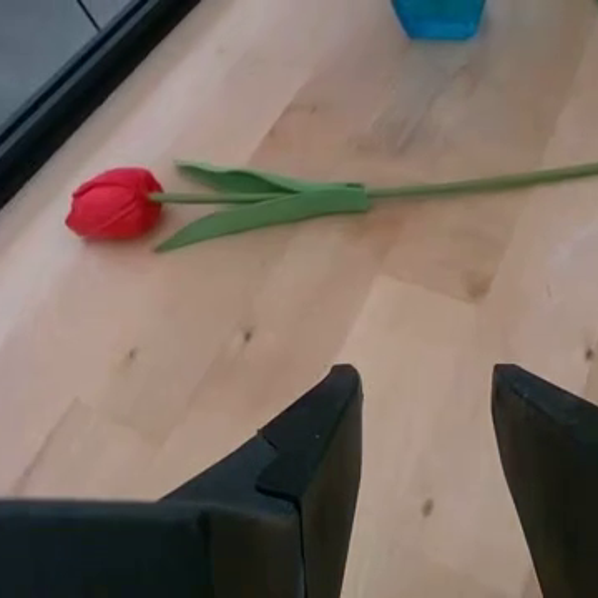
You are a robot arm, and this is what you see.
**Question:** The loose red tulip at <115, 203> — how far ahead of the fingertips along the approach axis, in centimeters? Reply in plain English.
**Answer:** Measured along the approach axis, the fingertips are short of the loose red tulip at <115, 203> by 15.1 cm.

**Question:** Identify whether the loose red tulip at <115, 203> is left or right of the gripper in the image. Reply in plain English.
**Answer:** For alignment with the loose red tulip at <115, 203>, the direction of travel is left.

